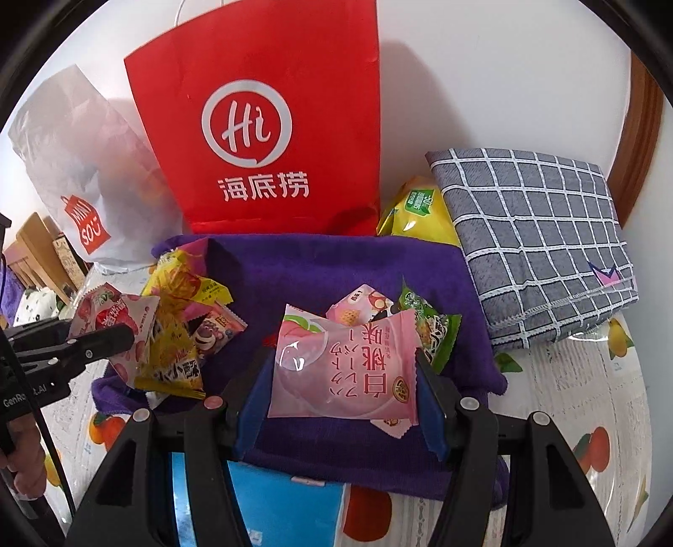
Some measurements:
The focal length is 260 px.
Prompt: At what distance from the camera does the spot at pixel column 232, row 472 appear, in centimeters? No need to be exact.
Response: 11 centimeters

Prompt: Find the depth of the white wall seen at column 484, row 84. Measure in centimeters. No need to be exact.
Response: 22 centimeters

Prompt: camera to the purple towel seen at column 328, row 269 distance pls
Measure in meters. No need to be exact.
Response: 0.27 meters

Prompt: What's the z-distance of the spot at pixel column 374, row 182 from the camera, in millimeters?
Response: 224 millimeters

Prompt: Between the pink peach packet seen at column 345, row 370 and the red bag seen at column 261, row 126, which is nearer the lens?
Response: the pink peach packet

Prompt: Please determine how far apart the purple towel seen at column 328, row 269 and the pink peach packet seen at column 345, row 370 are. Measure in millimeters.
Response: 174 millimeters

